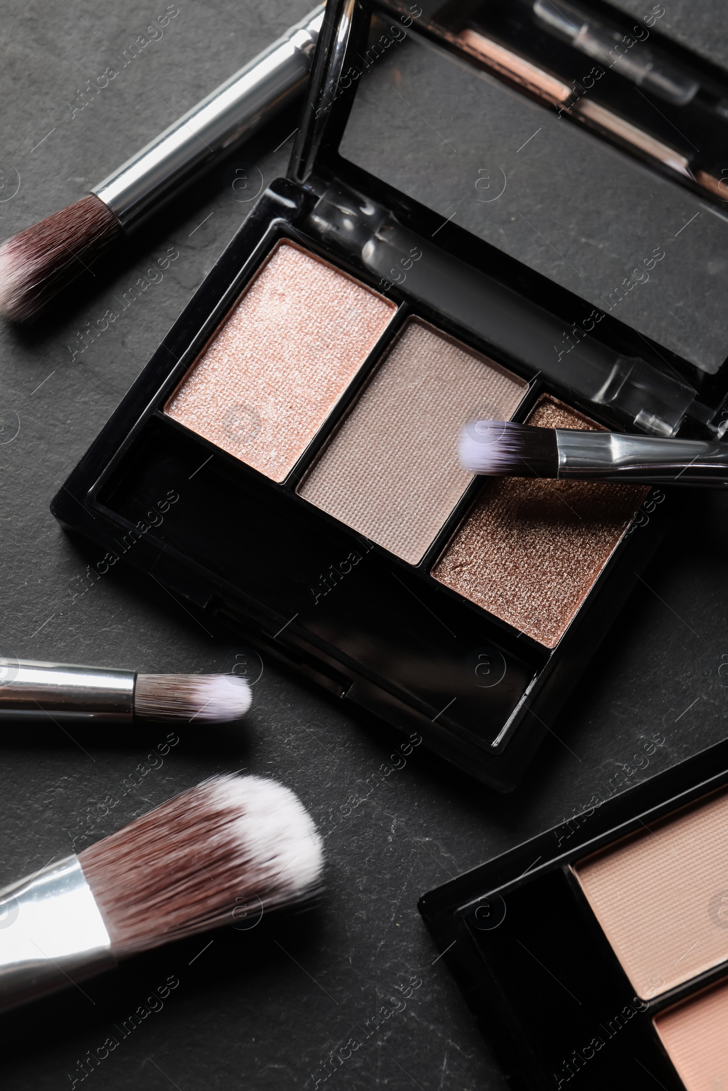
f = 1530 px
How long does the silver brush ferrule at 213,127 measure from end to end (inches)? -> 1.5 inches end to end.
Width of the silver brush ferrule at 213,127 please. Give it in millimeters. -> Roughly 8 millimeters.
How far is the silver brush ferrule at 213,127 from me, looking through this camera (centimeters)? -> Around 21.0 centimeters.
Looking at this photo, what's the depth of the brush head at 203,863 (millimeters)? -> 186 millimeters or so.
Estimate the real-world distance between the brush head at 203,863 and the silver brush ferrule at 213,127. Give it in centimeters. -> The distance is about 9.9 centimeters.
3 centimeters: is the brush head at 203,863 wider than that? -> No.
